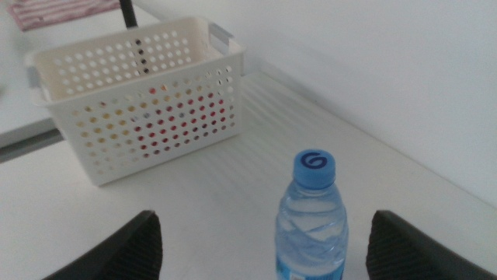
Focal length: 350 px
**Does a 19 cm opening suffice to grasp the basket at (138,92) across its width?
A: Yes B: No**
B: No

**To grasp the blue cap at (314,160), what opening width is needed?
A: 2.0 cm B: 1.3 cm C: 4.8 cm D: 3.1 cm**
D: 3.1 cm

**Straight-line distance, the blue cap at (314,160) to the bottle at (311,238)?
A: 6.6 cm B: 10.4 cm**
A: 6.6 cm

